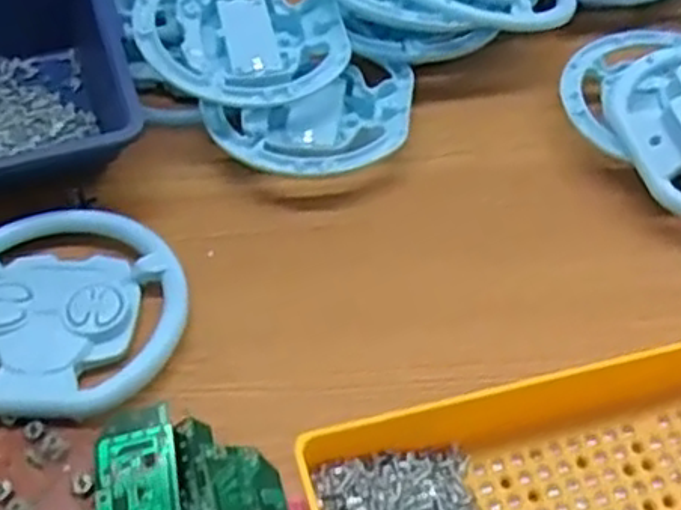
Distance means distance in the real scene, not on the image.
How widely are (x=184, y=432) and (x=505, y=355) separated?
0.444 feet

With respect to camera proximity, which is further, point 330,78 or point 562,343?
point 330,78

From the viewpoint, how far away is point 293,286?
388 millimetres

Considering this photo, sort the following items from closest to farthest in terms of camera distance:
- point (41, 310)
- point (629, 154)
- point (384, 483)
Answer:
point (384, 483), point (41, 310), point (629, 154)

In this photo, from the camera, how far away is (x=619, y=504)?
0.30 meters

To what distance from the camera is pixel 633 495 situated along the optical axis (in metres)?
0.30

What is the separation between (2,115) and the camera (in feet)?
1.43

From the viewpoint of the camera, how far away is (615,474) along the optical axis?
307 mm

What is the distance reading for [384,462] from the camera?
11.76 inches

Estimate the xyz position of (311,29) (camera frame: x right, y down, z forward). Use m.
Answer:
(-0.015, -0.115, 0.449)

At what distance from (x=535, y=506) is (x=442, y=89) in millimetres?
241

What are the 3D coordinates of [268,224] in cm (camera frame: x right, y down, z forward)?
(-3.3, -1.4, 40.7)

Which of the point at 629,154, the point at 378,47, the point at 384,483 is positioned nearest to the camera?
the point at 384,483

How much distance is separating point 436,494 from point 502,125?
22.3 cm

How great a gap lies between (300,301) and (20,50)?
0.22 m

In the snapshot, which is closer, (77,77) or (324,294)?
(324,294)

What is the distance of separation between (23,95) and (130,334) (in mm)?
165

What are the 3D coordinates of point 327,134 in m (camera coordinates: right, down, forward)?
(-0.006, -0.058, 0.425)

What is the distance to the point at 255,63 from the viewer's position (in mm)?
425

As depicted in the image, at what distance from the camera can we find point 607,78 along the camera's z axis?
446 mm

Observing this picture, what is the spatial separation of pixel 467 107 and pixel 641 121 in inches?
3.67

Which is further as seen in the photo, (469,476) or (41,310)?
(41,310)

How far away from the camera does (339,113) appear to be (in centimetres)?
43.8
